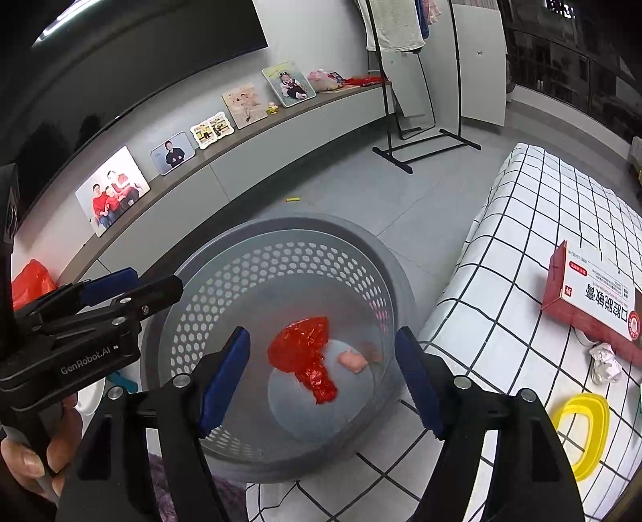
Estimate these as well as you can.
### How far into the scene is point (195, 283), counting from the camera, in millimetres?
273 millimetres

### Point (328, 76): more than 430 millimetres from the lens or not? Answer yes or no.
Yes

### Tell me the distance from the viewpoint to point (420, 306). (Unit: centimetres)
66.5 centimetres

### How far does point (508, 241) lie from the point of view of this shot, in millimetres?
204 millimetres

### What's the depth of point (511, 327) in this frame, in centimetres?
15.5 centimetres

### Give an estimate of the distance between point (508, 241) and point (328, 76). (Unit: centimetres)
124.5 centimetres

